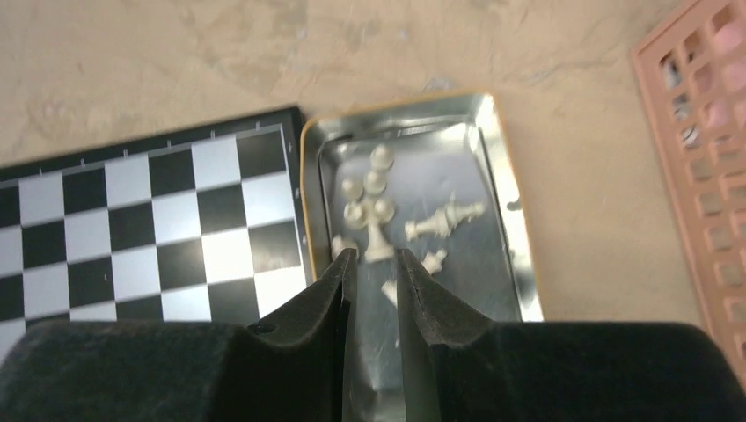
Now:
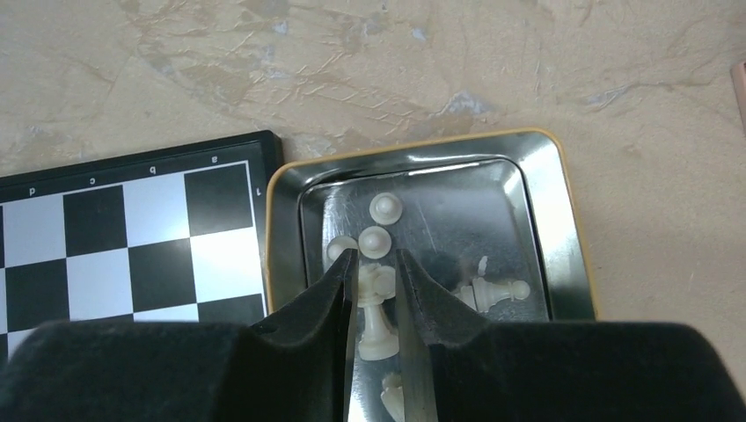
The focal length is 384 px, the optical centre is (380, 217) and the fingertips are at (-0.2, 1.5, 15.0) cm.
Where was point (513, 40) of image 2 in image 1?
[471, 36]
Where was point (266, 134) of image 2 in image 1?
[294, 110]
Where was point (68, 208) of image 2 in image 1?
[151, 165]
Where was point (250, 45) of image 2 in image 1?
[278, 46]
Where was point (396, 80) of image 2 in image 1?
[387, 67]
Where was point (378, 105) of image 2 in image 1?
[374, 85]
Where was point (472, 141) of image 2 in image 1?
[440, 102]
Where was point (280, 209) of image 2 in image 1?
[308, 154]
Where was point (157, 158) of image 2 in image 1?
[214, 126]
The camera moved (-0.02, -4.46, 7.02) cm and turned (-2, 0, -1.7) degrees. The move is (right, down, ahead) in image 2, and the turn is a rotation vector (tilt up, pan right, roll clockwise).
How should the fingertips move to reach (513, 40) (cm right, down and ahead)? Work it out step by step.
Same point in image 1: (471, 36)
Lens distortion: small
With the camera's turn undone = (471, 36) rotated by (2, 0, 1.7) degrees = (478, 22)
Parallax in x = 478 - 513 = -35 px
Pixels from centre = 478 - 380 = 98 px
Depth = (focal length · move right - pixels from centre · move ahead) / parallax = (384 · (-0.02) - 98 · 7.02) / (-35) = (-7.68 - 687.96) / (-35) = -695.64 / (-35) = 19.9 cm
Right of the camera ≈ 7.0 cm
Down from the camera ≈ -9.3 cm
Offset = (right, down, depth) - fingertips = (7.0, -9.3, 19.9) - (-0.2, 1.5, 15.0) = (7.2, -10.8, 4.9) cm
Is that point where the fingertips would close? no
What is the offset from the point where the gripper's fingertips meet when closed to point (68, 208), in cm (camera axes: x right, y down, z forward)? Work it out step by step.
Same point in image 1: (151, 165)
Lens distortion: small
With the camera's turn undone = (151, 165) rotated by (2, 0, 1.7) degrees = (152, 144)
Parallax in x = 152 - 68 = 84 px
Pixels from centre = 152 - 380 = -228 px
Depth = (focal length · move right - pixels from centre · move ahead) / parallax = (384 · (-0.02) - (-228) · 7.02) / 84 = (-7.68 - (-1600.56)) / 84 = 1592.88 / 84 = 19.0 cm
Right of the camera ≈ -15.7 cm
Down from the camera ≈ -0.4 cm
Offset = (right, down, depth) - fingertips = (-15.7, -0.4, 19.0) - (-0.2, 1.5, 15.0) = (-15.5, -1.9, 4.0) cm
Is that point where the fingertips would close? no
